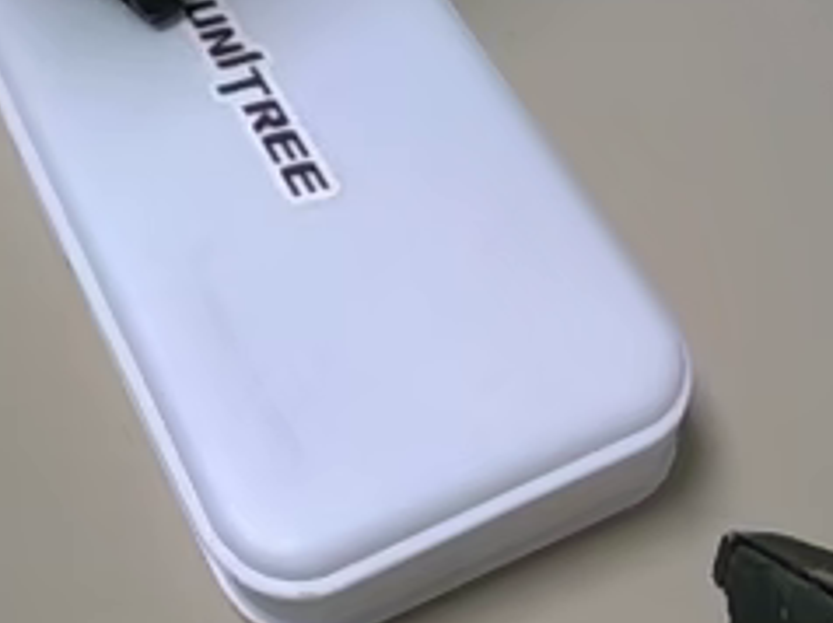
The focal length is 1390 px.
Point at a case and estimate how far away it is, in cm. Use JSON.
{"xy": [341, 229], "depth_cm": 24.7}
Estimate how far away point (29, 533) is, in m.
0.253
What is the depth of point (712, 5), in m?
0.279
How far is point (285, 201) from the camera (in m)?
0.251
